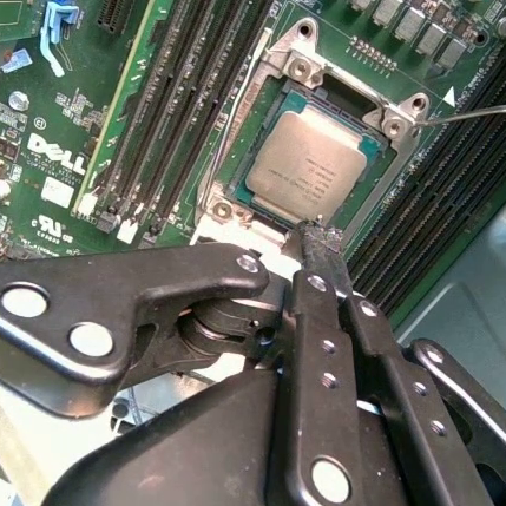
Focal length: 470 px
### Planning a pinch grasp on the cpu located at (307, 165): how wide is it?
4.3 cm

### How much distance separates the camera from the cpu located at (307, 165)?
20.2 cm

